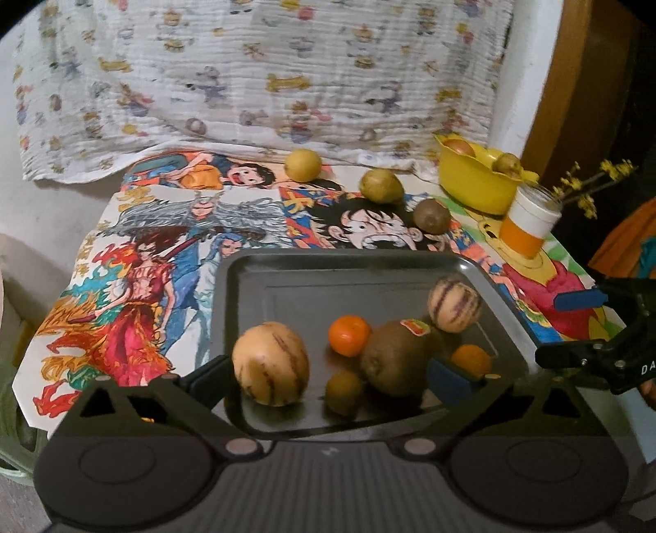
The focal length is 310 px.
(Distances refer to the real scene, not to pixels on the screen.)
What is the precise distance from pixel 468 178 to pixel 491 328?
292mm

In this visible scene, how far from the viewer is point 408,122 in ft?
1.689

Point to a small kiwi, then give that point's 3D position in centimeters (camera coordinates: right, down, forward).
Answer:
(343, 391), at (0.8, 7.0, 19.1)

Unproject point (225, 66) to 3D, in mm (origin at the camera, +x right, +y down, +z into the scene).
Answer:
(-166, -343, 366)

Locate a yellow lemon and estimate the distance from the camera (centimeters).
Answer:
[302, 163], 44.9 centimeters

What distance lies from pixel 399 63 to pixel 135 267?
518mm

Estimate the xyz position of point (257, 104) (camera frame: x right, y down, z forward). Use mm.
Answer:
(-120, -294, 423)

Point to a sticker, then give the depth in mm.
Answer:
[416, 327], 204 mm

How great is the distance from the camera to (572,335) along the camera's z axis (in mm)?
309

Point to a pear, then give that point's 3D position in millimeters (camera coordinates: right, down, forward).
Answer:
(381,185), at (75, -146, 429)

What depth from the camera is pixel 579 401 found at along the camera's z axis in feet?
0.212

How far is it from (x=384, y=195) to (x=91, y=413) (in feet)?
1.436

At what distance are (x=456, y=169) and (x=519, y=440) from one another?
1.682 ft

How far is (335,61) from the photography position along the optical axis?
1.328ft

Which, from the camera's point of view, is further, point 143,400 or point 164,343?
point 164,343

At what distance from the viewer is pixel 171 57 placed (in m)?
0.332

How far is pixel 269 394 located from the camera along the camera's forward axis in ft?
0.556

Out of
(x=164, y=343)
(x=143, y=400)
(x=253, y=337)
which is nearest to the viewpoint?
(x=143, y=400)

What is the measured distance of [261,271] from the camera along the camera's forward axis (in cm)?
29.8

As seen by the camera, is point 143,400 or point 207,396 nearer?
point 143,400

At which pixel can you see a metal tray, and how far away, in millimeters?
(328, 282), 302 millimeters

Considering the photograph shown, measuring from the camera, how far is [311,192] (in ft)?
1.494
